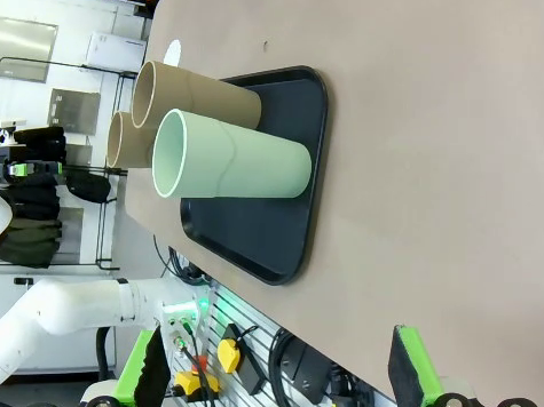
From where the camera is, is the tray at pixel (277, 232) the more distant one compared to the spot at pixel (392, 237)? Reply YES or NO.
YES

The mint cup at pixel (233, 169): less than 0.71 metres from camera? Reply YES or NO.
YES

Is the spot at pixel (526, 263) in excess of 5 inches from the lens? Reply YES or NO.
YES

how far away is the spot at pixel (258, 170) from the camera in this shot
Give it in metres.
0.419 metres

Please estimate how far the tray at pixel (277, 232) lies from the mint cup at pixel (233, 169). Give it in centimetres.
13.8 centimetres

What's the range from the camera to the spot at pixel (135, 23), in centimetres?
397.7 centimetres

